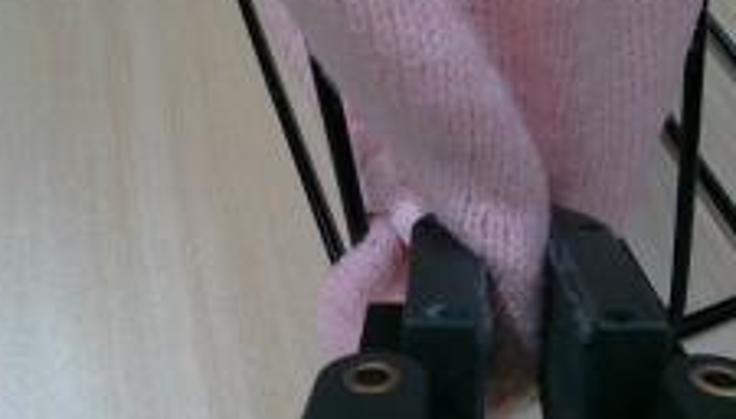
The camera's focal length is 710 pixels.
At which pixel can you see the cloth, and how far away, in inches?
479,18, 3 inches

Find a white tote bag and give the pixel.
No white tote bag visible

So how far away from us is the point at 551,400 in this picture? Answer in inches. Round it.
Approximately 3 inches

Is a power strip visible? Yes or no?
No

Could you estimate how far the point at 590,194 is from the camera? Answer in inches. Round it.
Approximately 4 inches

